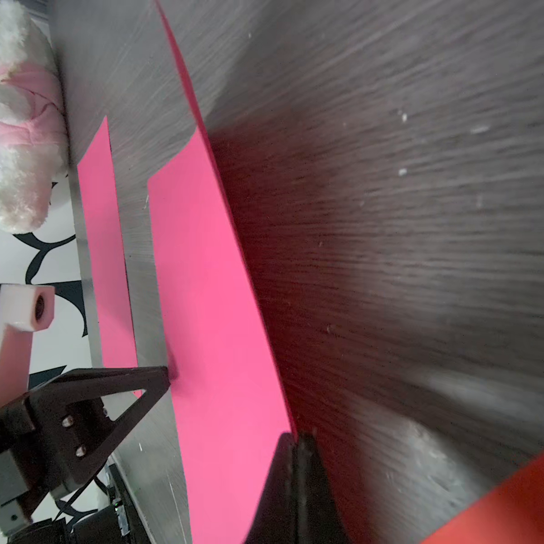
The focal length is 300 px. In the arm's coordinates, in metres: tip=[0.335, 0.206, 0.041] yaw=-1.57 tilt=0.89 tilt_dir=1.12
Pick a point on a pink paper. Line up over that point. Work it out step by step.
Pink paper: at (94, 167)
Where the gripper would land: (361, 414)
Offset right in the picture ≈ -0.403 m
Offset up in the picture ≈ 0.139 m
Picture right, in the arm's axes = (cos(yaw), sin(yaw)) = (cos(-1.57), sin(-1.57)) = (0.001, -1.000)
Picture up, in the arm's axes = (-sin(yaw), cos(yaw)) = (1.000, 0.001)
Move = offset right · picture right + offset up · picture up = -0.403 · (0.001, -1.000) + 0.139 · (1.000, 0.001) = (0.139, 0.403) m
New position = tip + move = (0.335, 0.206) + (0.139, 0.403) = (0.474, 0.609) m
Distance to move = √(0.139² + 0.403²) = 0.426 m
Already lined up (within 0.02 m)? 0.426 ≥ 0.02, so no
